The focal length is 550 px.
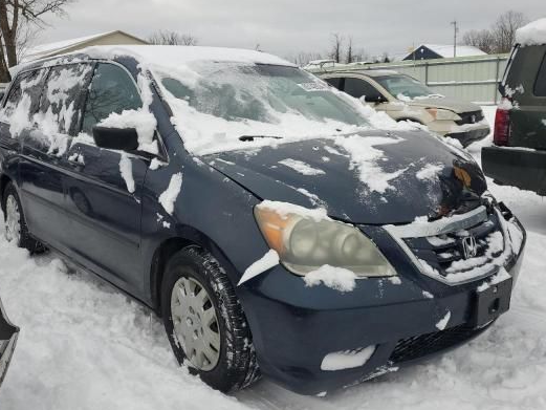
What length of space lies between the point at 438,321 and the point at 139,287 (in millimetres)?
1635

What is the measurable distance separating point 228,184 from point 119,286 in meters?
1.20

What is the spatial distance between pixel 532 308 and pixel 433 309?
4.94 ft

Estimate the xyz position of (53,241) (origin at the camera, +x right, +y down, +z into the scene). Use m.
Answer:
(-1.63, 0.27, 4.07)

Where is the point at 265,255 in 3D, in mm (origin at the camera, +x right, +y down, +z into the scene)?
(-31, 210, 2288)

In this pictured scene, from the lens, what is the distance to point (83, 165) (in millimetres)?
3492

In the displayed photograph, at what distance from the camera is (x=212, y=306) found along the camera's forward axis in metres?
2.58

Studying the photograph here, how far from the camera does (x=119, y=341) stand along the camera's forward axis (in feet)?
10.3

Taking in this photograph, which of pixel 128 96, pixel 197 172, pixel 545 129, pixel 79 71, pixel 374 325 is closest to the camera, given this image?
pixel 374 325

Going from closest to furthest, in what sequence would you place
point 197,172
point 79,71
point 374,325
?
1. point 374,325
2. point 197,172
3. point 79,71

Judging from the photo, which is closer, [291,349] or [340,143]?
[291,349]

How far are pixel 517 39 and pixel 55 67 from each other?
404 centimetres

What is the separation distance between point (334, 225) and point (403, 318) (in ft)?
1.56

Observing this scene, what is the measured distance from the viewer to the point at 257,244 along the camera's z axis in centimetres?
232

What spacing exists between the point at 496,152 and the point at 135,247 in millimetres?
3597

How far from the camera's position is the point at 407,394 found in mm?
2596

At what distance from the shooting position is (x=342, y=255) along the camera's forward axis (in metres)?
2.30

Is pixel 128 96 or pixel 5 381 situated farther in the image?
pixel 128 96

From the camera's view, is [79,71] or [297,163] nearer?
[297,163]

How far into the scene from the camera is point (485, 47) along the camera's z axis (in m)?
74.2

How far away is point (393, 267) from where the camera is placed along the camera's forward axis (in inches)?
91.6

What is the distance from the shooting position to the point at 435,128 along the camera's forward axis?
9.49 metres

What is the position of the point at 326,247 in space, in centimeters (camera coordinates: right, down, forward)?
(22, 18, 230)
